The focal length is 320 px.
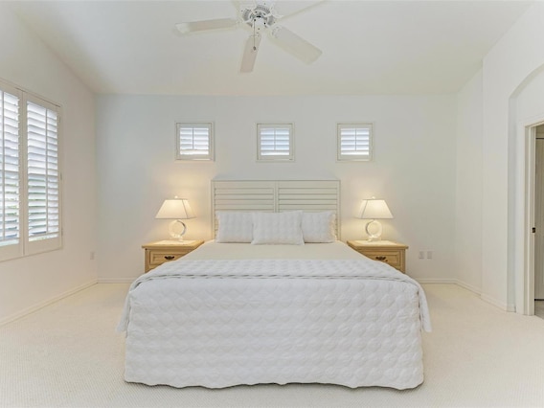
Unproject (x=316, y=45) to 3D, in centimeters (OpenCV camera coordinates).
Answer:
(52, -183, 371)

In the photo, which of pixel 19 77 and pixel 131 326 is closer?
pixel 131 326

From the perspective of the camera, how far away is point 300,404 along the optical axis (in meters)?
1.92

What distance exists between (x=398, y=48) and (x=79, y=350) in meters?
4.44

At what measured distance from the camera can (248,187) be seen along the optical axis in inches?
181

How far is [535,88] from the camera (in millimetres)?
3254

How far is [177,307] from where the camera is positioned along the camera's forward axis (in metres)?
2.10

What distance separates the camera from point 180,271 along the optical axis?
89.1 inches

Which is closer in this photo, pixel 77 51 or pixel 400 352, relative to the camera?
pixel 400 352

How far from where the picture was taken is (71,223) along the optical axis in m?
4.20

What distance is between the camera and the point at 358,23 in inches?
134

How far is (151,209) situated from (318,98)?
2.90m

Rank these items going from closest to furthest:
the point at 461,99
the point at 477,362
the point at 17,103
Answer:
the point at 477,362
the point at 17,103
the point at 461,99

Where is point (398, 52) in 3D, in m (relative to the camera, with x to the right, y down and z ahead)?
(1.51, -1.81, 3.80)

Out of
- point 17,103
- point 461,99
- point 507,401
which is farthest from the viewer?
point 461,99

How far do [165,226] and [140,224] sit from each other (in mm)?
358

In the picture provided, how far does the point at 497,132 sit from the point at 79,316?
506 cm

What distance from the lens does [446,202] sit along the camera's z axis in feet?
15.2

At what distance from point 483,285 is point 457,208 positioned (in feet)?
3.79

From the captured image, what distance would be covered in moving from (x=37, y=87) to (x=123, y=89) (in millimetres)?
1087

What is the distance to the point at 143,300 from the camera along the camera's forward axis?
2.10 metres

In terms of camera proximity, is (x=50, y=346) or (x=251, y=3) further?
(x=50, y=346)

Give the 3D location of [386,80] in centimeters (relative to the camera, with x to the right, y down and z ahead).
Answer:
(154, -165, 429)
